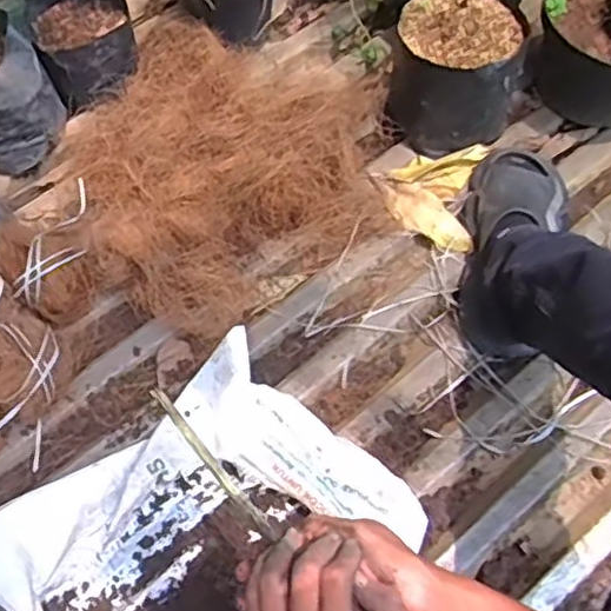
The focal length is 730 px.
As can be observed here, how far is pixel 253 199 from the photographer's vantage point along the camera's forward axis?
89.4 centimetres

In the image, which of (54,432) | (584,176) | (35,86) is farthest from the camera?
(584,176)

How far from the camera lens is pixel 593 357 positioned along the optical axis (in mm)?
595

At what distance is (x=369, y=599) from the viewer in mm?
450

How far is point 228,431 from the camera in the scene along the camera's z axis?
753 mm

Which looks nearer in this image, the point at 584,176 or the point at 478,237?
the point at 478,237

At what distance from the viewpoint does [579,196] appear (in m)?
0.99

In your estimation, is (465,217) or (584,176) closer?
(465,217)

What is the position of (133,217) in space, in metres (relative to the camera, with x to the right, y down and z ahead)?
(-0.209, -0.107, 0.875)

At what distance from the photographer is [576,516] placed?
2.605 ft

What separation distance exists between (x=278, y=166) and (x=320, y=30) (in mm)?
321

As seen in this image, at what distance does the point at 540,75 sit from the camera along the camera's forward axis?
3.290ft

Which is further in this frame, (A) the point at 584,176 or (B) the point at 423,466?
(A) the point at 584,176

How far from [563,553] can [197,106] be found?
0.66 metres

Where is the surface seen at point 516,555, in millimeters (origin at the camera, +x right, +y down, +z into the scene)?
(221, 263, 784)

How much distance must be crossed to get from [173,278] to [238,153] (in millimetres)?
173

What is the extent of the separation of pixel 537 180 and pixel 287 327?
0.36m

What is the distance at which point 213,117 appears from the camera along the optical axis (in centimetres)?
90.7

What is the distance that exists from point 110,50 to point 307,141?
28.1 centimetres

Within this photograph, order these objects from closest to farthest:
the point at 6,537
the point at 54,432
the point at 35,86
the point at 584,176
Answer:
the point at 6,537 < the point at 54,432 < the point at 35,86 < the point at 584,176

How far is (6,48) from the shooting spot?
885 millimetres

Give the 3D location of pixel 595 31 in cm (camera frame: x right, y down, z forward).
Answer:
(35.6, -33.9, 93.2)

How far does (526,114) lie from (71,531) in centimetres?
80.6
